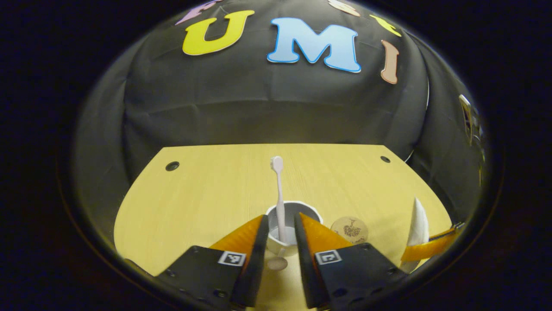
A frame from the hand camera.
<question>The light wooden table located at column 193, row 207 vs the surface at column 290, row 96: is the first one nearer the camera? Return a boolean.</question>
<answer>True</answer>
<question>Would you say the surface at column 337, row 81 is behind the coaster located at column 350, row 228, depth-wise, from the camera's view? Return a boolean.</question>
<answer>True</answer>
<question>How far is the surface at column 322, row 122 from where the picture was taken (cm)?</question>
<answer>55.9</answer>
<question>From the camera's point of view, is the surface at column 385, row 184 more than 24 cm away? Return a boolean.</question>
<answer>True</answer>
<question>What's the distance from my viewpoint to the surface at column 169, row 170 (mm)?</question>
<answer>386</answer>
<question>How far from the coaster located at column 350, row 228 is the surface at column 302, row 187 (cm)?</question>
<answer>18.4</answer>
